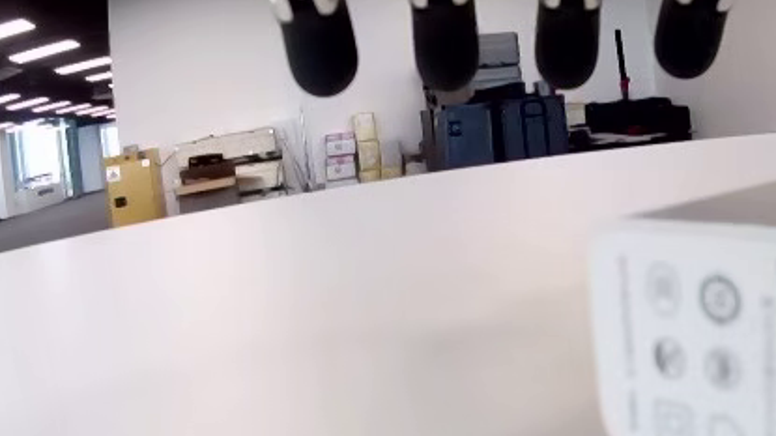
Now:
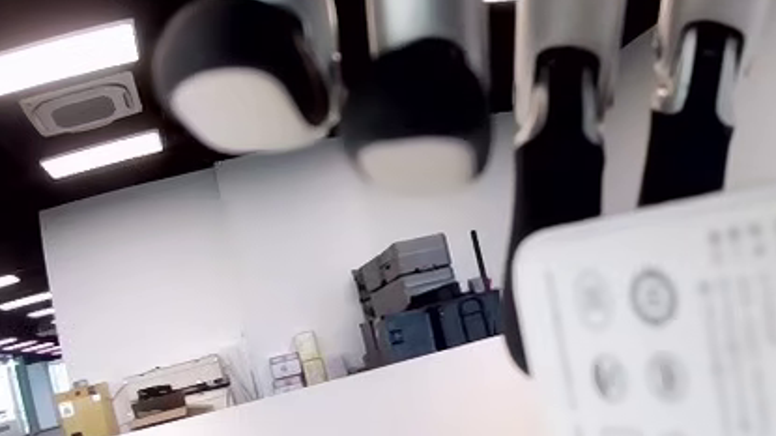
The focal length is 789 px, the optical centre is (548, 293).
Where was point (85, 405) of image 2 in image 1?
[133, 170]
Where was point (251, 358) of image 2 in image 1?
[307, 132]
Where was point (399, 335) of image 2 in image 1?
[457, 127]
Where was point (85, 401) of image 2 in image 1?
[133, 166]
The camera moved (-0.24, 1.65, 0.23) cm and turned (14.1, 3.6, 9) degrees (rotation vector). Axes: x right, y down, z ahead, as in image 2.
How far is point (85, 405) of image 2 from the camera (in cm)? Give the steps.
Same point in image 1: (133, 170)
Lens distortion: too large to triangulate
Depth ≈ 518.5 cm
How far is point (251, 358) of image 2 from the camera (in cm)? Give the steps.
Same point in image 1: (307, 132)
Lens distortion: too large to triangulate
Depth ≈ 610.3 cm
